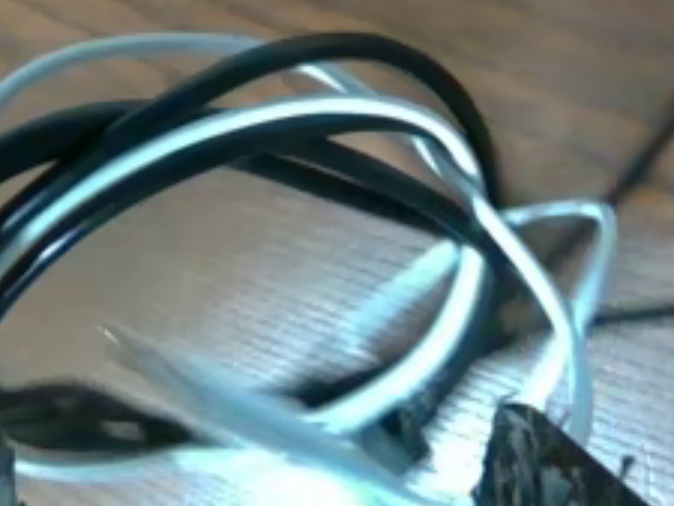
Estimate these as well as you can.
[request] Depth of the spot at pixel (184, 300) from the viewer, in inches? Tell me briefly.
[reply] 12.9 in.
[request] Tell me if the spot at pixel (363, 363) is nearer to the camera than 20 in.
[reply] Yes
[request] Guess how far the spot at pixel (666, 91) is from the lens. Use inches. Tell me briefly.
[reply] Its depth is about 10.4 in.
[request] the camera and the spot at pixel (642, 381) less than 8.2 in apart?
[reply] No
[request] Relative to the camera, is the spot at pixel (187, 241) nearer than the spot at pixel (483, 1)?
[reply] No
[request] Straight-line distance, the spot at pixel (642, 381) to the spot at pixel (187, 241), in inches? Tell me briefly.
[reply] approx 5.7 in
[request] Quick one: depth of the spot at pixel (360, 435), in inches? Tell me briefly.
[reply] 12.0 in.
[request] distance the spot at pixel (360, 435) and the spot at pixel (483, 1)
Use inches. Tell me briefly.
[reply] Somewhere around 5.3 in.
